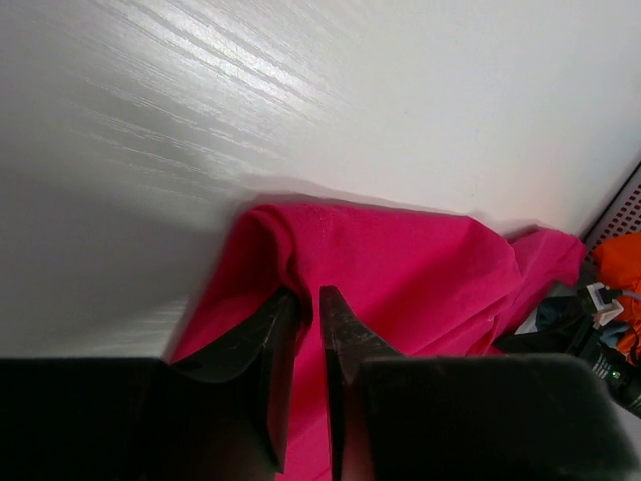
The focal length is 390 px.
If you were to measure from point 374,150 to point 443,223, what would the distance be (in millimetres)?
86

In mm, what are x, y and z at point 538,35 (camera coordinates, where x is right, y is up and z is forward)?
(109, 107, 197)

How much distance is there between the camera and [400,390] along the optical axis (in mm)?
32

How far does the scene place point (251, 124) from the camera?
0.375 feet

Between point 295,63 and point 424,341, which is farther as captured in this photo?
point 424,341

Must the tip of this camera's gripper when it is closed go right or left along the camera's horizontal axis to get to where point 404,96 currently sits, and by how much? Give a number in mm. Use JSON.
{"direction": "right", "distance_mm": 38}

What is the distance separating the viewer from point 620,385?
0.500 meters

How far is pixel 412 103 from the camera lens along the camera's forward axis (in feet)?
0.521

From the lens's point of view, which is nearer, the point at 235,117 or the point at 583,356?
the point at 235,117

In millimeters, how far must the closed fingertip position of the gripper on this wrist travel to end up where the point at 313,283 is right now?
8

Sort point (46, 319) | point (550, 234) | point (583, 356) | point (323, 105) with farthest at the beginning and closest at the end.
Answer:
point (583, 356)
point (550, 234)
point (323, 105)
point (46, 319)

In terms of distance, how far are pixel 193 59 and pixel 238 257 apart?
63 millimetres

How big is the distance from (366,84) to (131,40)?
78 mm

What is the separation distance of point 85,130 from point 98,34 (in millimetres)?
20

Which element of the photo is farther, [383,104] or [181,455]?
[383,104]

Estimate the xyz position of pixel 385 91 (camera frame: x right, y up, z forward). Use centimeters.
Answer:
(2.3, 5.7, 14.5)

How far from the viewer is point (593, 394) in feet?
0.105

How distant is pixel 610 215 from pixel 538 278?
10.74 inches

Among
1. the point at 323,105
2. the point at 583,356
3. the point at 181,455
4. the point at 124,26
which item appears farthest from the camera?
the point at 583,356

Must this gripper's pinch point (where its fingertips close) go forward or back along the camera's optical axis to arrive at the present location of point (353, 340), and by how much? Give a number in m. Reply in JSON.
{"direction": "back", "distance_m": 0.061}

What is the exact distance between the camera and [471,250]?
0.825ft

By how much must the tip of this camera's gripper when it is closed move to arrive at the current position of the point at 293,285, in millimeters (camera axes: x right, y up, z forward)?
(-5, 2, -10)

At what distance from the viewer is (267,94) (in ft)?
0.369

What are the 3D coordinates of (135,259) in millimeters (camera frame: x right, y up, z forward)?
(-54, -4, 112)

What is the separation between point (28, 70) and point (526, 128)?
0.852 feet

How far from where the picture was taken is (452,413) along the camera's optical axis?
0.100ft

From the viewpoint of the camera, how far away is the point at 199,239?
0.124 m
